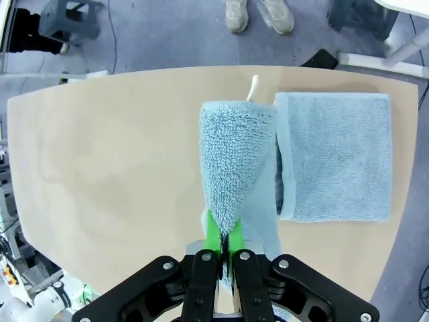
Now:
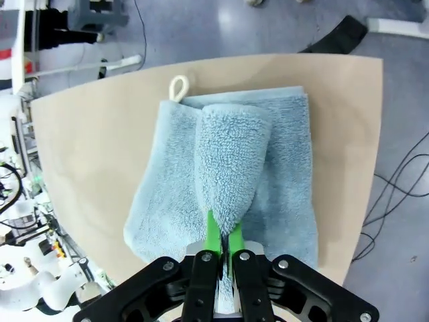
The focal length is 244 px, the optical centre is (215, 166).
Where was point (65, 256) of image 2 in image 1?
[17, 283]
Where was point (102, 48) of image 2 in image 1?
[64, 60]
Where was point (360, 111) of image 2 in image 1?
[408, 111]
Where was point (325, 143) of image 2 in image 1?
[391, 128]
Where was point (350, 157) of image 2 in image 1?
[404, 137]
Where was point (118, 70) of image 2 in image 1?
hidden
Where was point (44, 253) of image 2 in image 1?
out of view
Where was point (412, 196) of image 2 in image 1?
hidden
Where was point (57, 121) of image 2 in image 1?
[62, 116]
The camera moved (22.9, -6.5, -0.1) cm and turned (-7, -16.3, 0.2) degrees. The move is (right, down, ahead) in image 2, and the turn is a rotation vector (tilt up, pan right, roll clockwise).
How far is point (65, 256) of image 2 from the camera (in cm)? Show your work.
Match in image 1: (17, 283)
Lens distortion: too large to triangulate
Depth by eye ≈ 182.0 cm
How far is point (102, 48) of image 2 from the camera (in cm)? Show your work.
Match in image 1: (64, 60)
Lens distortion: too large to triangulate
Depth by eye ≈ 190.8 cm
